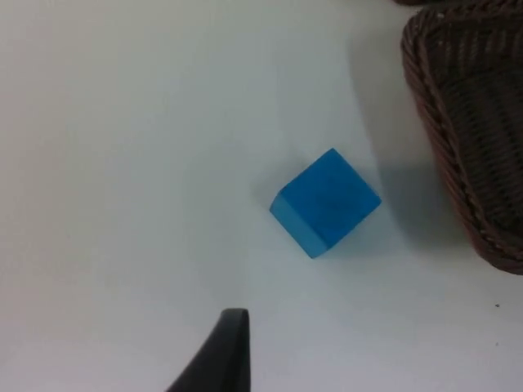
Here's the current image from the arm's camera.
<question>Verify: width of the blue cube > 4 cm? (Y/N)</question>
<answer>Y</answer>
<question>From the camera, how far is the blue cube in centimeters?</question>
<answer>31.6 cm</answer>
